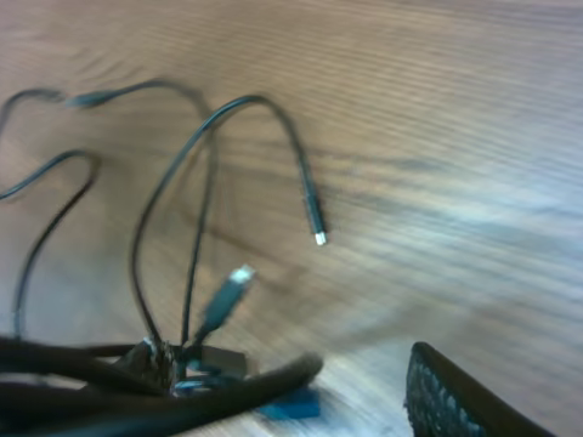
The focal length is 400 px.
Find the distance between the spot at (112, 90) and the spot at (497, 182). Use inches.
Answer:
12.9
Using depth, how far is the spot at (292, 105) from the spot at (242, 266) (inches)?
Answer:
4.5
Work out how far the spot at (242, 266) is from the camera's viewpoint. Use inches.
Answer:
10.4
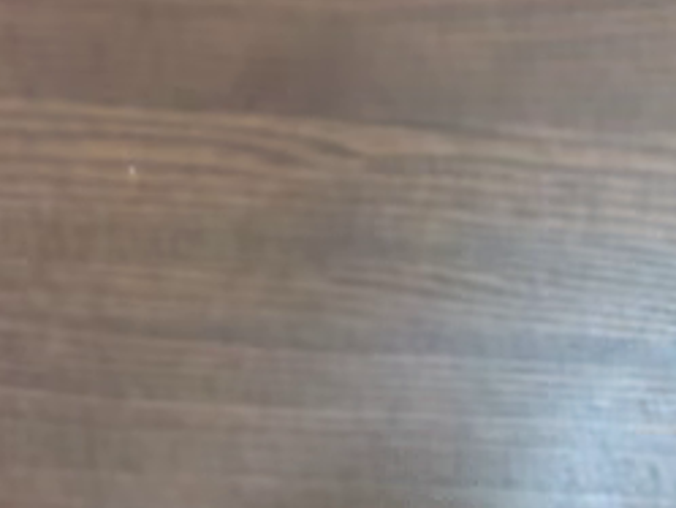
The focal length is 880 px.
Find the distance between the spot at (506, 332) and the spot at (606, 80). Use inches.
Answer:
3.8
Using depth, how far is the spot at (156, 416) from the spot at (33, 183) (inches)?
Answer:
3.4
Work out how far the spot at (137, 387) is from the camera's viewpoint. Use inches.
Answer:
11.3
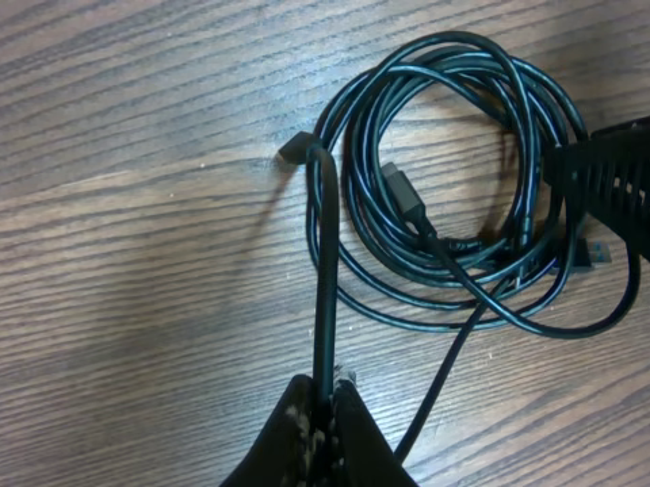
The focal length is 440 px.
Find the distance between the spot at (471, 133) and the spot at (378, 391). Use inches.
Answer:
5.5
Using depth, how far is the spot at (638, 39) from the spot at (148, 286) (inches)?
Answer:
11.0
Work out how far the spot at (29, 179) is from the camera's viewpoint. Use inches.
Answer:
7.6
